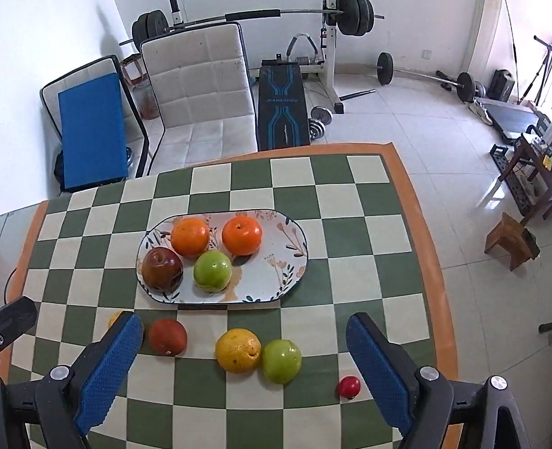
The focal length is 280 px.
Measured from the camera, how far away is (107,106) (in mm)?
859

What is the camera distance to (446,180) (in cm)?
148.3

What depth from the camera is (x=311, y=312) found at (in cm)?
39.8

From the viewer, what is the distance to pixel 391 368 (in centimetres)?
7.4

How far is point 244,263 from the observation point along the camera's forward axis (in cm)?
43.5

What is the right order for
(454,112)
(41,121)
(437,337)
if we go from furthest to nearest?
(454,112), (41,121), (437,337)

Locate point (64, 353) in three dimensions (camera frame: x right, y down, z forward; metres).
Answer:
(-0.375, 0.231, 0.351)

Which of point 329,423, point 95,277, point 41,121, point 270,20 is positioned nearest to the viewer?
point 329,423

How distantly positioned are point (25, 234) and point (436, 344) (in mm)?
918

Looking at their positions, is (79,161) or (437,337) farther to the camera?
(79,161)

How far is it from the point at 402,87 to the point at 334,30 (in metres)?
0.882

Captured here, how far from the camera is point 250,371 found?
0.354 metres

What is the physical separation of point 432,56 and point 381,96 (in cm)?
84.3

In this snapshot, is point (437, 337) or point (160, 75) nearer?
point (437, 337)

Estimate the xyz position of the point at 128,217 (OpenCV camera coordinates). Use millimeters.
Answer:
(-295, -17, 501)

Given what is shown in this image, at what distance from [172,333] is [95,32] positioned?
1.876 metres

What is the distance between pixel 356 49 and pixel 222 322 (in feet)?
7.834

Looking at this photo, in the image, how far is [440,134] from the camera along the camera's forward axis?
1.717 m

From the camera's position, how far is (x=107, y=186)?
55.0 centimetres

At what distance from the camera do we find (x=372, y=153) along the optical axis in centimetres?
56.9

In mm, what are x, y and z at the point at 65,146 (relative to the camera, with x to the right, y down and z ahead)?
(-845, -338, 866)

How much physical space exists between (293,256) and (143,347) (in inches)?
11.04

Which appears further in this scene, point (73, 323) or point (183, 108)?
point (183, 108)
